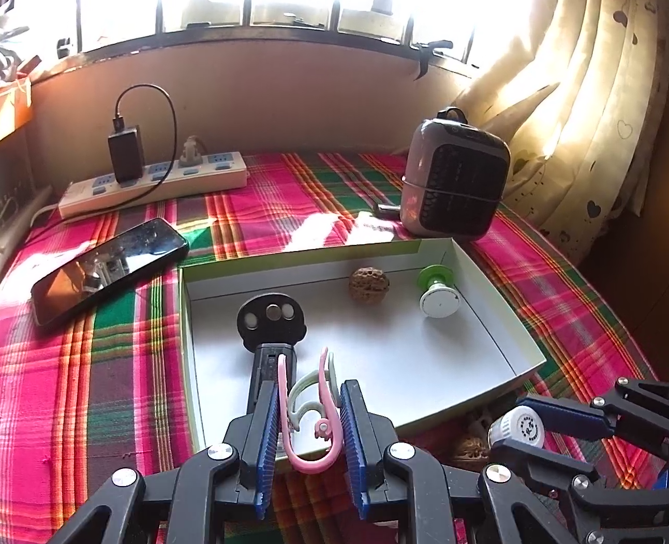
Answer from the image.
Q: farther from camera: the point at (x=213, y=319) than the point at (x=370, y=168)? Answer yes or no.
A: No.
Q: I need the actual distance from the point at (x=370, y=168) to the point at (x=481, y=409), not the on-screen one. Answer in millimetres. Just the number.
A: 412
Q: How far apart, point to point, are the point at (x=463, y=59) and the point at (x=69, y=132)? Answer in millimetres. Just the number.
A: 735
Q: Where along the depth axis is the point at (x=481, y=409), counting from the camera? Answer in millimetres. Just the number.
A: 191
Q: The point at (x=77, y=440) — depth? Answer in millimetres. Just the number.
A: 131
Q: From the camera's point of view, which is nearer: the point at (x=69, y=132) or the point at (x=367, y=152)?
A: point at (x=69, y=132)
